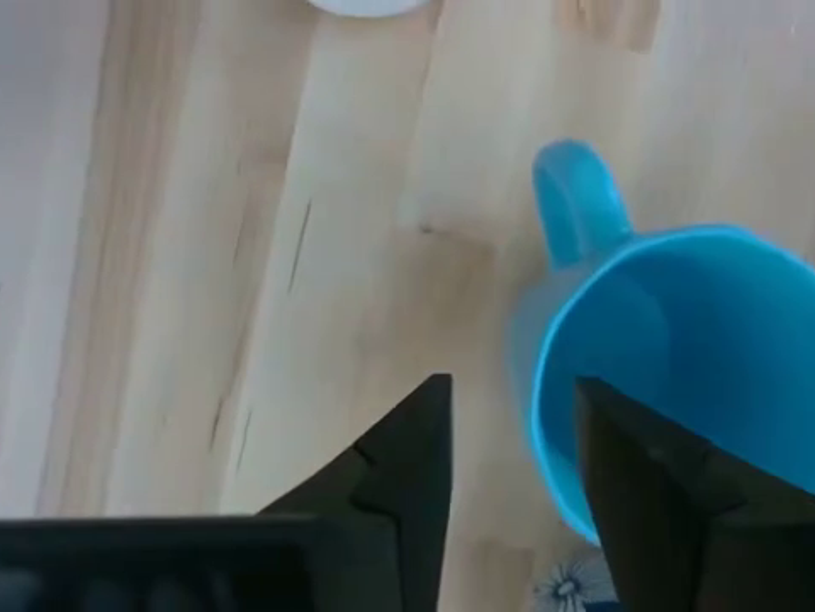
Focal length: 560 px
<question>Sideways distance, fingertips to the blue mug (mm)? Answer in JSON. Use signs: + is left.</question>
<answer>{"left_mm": -65}</answer>
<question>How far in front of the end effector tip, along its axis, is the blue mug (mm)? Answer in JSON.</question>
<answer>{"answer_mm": 88}</answer>
